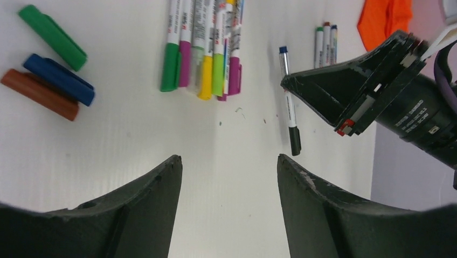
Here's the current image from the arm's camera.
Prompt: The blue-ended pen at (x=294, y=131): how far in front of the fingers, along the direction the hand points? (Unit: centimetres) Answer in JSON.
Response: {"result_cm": 11}

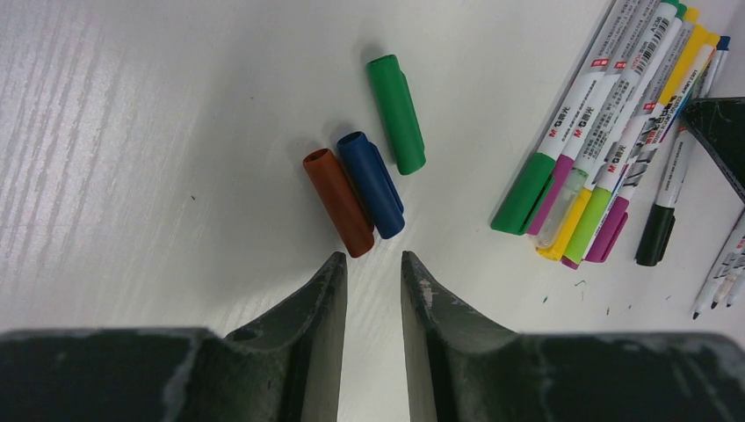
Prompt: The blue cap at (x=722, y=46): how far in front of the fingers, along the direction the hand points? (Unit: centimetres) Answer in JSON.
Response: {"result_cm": 12}

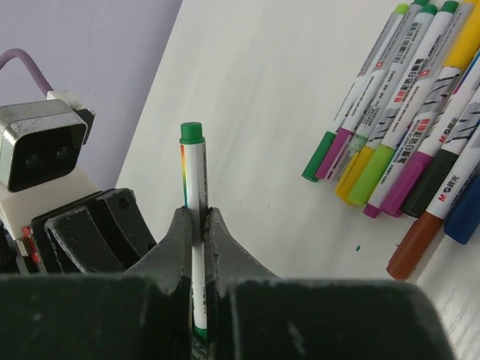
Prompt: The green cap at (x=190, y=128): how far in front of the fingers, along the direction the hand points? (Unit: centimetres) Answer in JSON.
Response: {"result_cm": 2}

